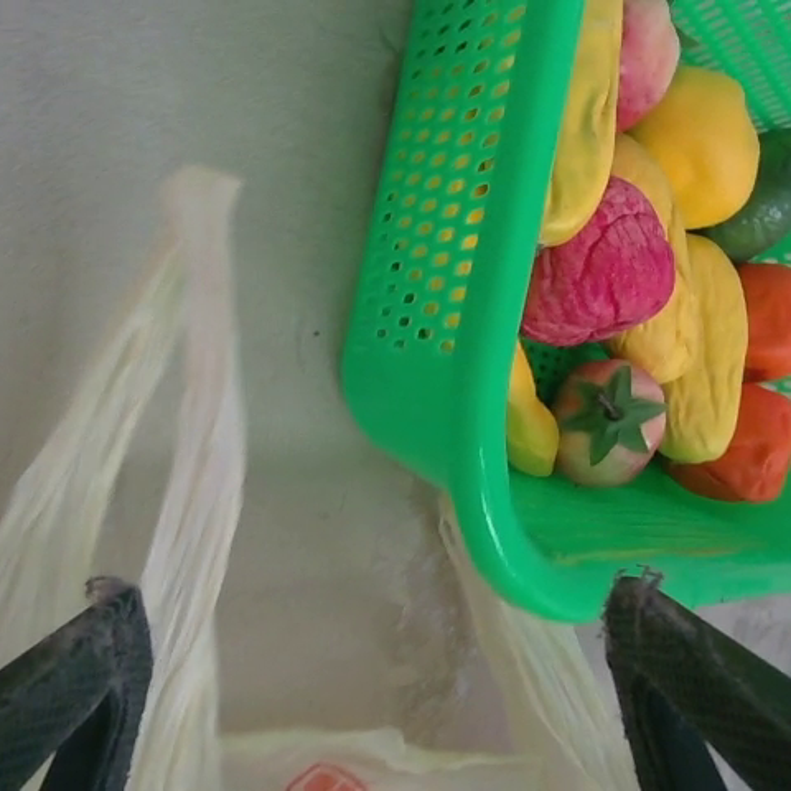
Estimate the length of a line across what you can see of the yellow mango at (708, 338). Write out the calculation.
Actual span ≈ 11.2 cm
Endpoints: (691, 462), (721, 251)
Span in the image = √((721 − 691)² + (462 − 251)²) = 213 px
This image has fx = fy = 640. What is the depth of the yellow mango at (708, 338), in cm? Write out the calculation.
Distance from the camera = focal length × actual span / span in the image = 640 × 11.2 / 213 = 33.7 cm
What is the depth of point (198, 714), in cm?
21.2
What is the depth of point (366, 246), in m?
0.23
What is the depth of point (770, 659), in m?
0.64
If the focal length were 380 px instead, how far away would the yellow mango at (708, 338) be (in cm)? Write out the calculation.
Distance from the camera = focal length × actual span / span in the image = 380 × 11.2 / 213 = 20.0 cm
